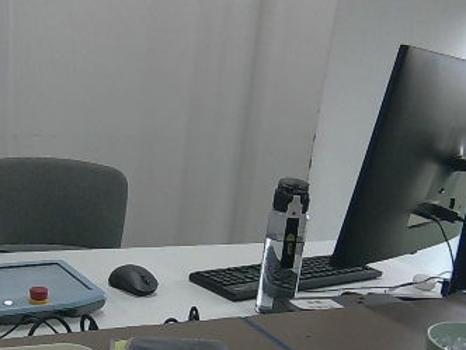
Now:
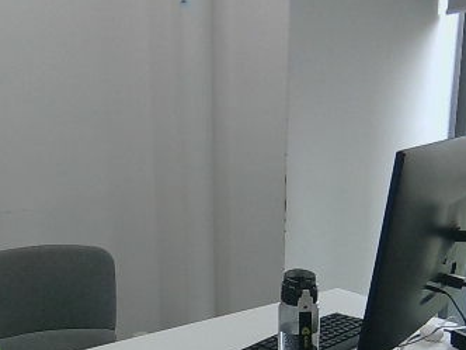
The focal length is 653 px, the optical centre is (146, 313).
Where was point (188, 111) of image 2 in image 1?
[230, 61]
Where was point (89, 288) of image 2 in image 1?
[99, 208]
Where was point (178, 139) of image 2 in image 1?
[216, 89]
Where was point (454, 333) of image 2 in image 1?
[445, 284]
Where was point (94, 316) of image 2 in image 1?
[101, 236]
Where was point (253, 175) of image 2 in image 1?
[283, 130]
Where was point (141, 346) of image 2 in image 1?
[135, 254]
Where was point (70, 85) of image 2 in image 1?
[116, 18]
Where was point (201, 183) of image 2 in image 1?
[231, 135]
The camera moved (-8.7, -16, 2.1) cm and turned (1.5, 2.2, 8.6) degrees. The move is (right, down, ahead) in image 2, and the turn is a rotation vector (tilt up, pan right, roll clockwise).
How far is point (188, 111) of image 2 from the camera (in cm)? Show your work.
Match in image 1: (230, 61)
Lens distortion: small
Without the rotation = (230, 61) rotated by (-1.5, -2.2, -8.6) degrees = (167, 73)
Parallax in y = 73 - 111 = -38 px
Pixels from centre = 73 - 313 = -240 px
Depth = (focal length · move down - pixels from centre · move ahead) / parallax = (653 · (-16) - (-240) · 2.1) / (-38) = (-10448 - (-504)) / (-38) = -9944 / (-38) = 261.7 cm
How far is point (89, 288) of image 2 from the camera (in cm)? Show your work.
Match in image 1: (99, 208)
Lens distortion: small
Without the rotation = (99, 208) rotated by (-1.5, -2.2, -8.6) degrees = (60, 235)
Parallax in y = 235 - 288 = -53 px
Pixels from centre = 235 - 313 = -78 px
Depth = (focal length · move down - pixels from centre · move ahead) / parallax = (653 · (-16) - (-78) · 2.1) / (-53) = (-10448 - (-163.8)) / (-53) = -10284.2 / (-53) = 194.0 cm
